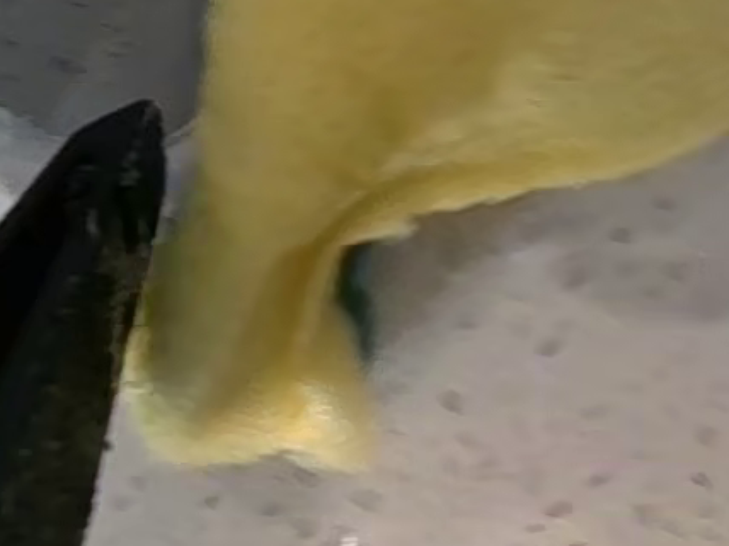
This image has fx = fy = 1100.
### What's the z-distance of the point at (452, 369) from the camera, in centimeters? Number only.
15.6

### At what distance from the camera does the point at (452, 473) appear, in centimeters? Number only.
16.0

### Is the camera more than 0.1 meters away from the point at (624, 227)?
yes

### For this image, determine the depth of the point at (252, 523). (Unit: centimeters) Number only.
15.6

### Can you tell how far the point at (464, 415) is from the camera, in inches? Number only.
6.2

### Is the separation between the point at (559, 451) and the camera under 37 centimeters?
yes

